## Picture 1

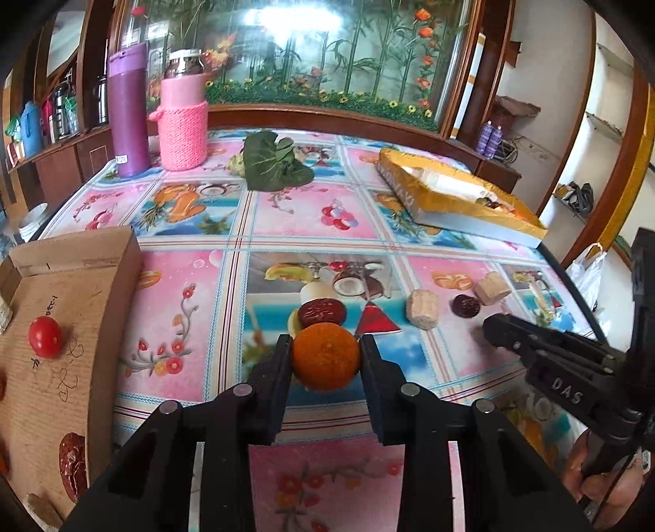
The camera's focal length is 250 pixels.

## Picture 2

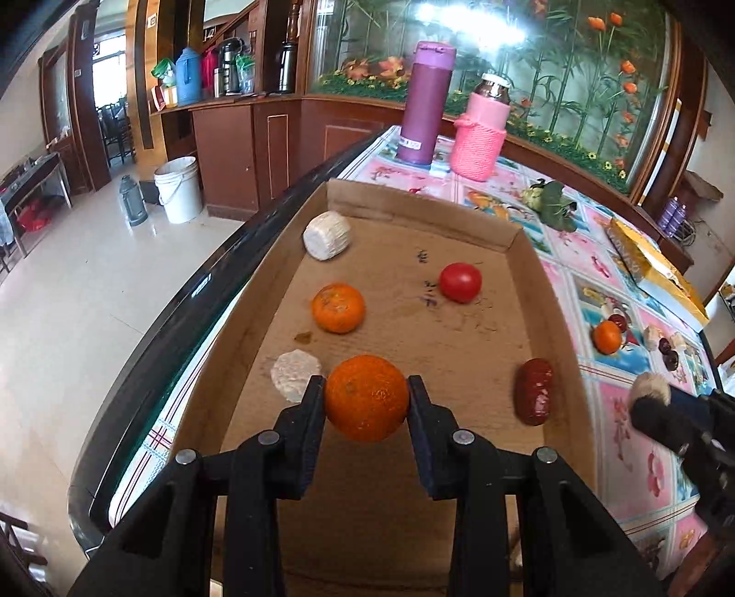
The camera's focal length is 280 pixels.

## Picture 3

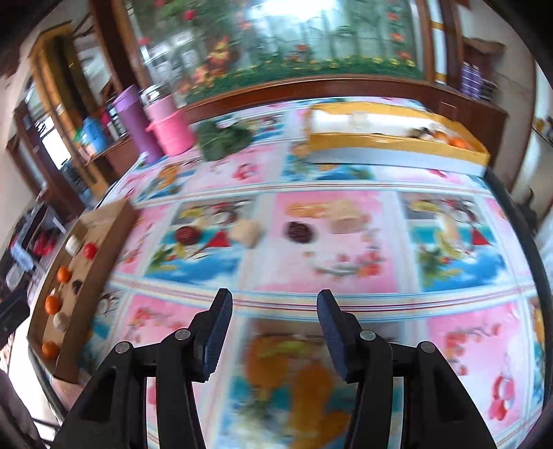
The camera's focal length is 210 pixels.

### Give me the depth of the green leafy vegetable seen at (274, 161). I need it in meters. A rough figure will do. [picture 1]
That's 0.29 metres.

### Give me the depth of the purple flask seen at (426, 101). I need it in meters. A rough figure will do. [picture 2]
It's 0.34 metres away.

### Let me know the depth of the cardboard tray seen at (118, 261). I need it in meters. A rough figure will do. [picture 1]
About 0.13 metres.

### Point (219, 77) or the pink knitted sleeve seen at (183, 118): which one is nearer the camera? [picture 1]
The pink knitted sleeve seen at (183, 118) is the nearer one.

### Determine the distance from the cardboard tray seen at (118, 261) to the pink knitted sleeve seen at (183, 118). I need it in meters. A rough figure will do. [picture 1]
0.25 metres or so.

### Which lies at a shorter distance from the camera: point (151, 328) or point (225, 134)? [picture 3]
It looks like point (151, 328) is nearer.

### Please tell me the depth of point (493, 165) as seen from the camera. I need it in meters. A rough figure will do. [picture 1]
Approximately 1.14 metres.

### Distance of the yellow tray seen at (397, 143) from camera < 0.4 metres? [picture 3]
Yep

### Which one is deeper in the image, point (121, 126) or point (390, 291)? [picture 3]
The farther one is point (121, 126).

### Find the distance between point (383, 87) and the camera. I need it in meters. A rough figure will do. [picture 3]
Its depth is about 0.85 metres.

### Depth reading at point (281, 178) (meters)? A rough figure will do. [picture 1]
It's 0.30 metres away.

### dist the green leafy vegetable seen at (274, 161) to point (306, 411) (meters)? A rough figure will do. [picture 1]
~0.28 metres

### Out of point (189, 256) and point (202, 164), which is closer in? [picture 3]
The closer one is point (189, 256).

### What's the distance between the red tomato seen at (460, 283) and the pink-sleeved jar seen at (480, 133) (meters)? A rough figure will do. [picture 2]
My estimate is 0.31 metres.

